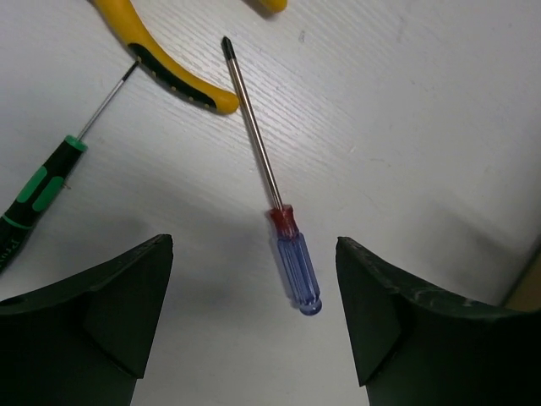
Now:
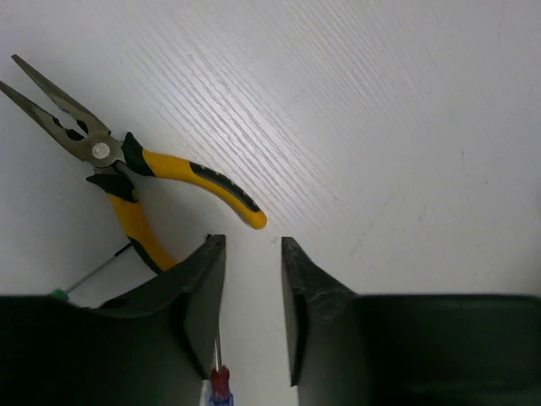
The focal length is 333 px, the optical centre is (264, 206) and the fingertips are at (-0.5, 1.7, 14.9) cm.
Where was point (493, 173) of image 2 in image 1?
out of view
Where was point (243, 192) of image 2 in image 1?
out of view
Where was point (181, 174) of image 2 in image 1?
out of view
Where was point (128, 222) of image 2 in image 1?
[125, 20]
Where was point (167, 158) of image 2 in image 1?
out of view
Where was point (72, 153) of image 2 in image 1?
out of view
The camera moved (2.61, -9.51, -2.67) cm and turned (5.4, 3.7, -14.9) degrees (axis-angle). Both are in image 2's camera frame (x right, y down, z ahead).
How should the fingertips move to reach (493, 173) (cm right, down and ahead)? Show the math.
In image 1: out of view, so can't triangulate
Depth by eye ≈ 27.0 cm
Right of the camera ≈ 18.8 cm
Down from the camera ≈ -2.7 cm
Offset = (right, down, depth) − fingertips = (18.8, -2.7, 27.0) − (-0.5, 1.7, 14.9) = (19.3, -4.4, 12.1) cm
Between the fingers? no
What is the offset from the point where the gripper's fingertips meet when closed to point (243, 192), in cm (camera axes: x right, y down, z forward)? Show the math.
In image 1: out of view, so can't triangulate
Depth by eye ≈ 20.7 cm
Right of the camera = (x − centre x) × depth ÷ focal length = (243 − 264) × 20.7 ÷ 333 = -1.3 cm
Down from the camera = (y − centre y) × depth ÷ focal length = (192 − 206) × 20.7 ÷ 333 = -0.9 cm
Offset = (right, down, depth) − fingertips = (-1.3, -0.9, 20.7) − (-0.5, 1.7, 14.9) = (-0.8, -2.6, 5.8) cm
Between the fingers? no
